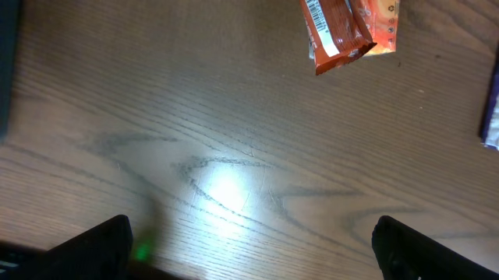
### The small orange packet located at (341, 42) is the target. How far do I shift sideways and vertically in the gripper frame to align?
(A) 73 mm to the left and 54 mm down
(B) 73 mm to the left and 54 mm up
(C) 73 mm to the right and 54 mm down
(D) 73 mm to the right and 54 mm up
D

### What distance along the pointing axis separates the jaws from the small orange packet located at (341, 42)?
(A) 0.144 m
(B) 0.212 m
A

